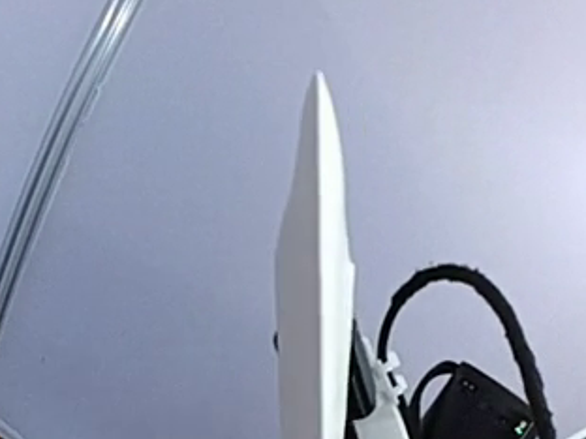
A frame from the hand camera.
> Relative to the camera, is the spot at pixel (147, 415) nearer than the spot at pixel (581, 302)? (yes/no)
no
> Relative to the camera, is the spot at pixel (570, 158) nearer than the spot at pixel (68, 66)? (yes/no)
yes
> How far would I have to move to get from the spot at pixel (68, 66) to the spot at pixel (190, 286) in a straight line? Reply in plain English.
approx 35.6 cm
> What's the camera depth reading for the spot at pixel (419, 254)? Reply in plain English.
74.3 cm or so.
> What's the camera depth reading for the spot at pixel (190, 286)? Reply in plain English.
Roughly 80.7 cm.
> camera to the spot at pixel (489, 323) distance pls
Reply in plain English.
Depth: 71.1 cm.
